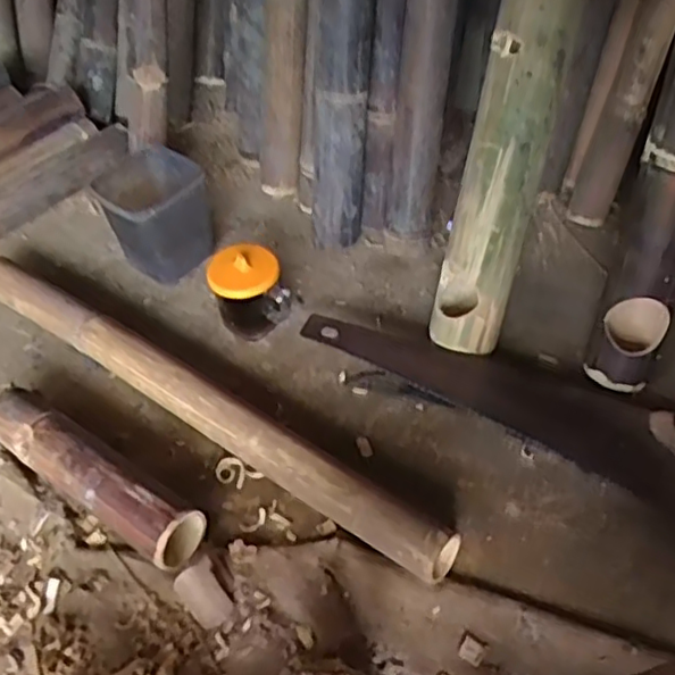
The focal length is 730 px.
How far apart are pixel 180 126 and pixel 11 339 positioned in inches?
17.63

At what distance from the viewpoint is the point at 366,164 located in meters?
0.866

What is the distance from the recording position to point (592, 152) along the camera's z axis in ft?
2.717

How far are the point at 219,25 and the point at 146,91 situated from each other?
0.845ft

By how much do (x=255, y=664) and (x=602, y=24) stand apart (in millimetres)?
738

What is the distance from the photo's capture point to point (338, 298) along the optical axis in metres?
0.859

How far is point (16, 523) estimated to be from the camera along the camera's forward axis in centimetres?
68.8

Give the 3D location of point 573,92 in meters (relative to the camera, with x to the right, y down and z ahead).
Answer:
(0.278, -0.289, 0.843)

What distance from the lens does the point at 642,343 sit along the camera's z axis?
740mm

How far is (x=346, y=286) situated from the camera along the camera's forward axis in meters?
0.872

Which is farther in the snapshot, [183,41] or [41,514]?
[183,41]

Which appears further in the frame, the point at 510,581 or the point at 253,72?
the point at 253,72

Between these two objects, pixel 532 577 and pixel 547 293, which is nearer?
pixel 532 577

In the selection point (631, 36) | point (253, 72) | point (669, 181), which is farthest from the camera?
point (253, 72)

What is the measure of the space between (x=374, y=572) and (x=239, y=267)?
0.338 metres

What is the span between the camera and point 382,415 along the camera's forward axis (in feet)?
2.458

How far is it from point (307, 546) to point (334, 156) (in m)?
0.435

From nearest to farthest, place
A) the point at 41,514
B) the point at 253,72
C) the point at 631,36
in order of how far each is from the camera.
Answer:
the point at 41,514, the point at 631,36, the point at 253,72

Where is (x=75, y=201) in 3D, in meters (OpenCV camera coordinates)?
(-0.366, -0.190, 1.015)

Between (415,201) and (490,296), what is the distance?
0.605 feet

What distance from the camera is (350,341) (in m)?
0.746

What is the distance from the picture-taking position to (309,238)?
92.3 cm

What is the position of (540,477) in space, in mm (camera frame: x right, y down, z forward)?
(191, 132, 687)
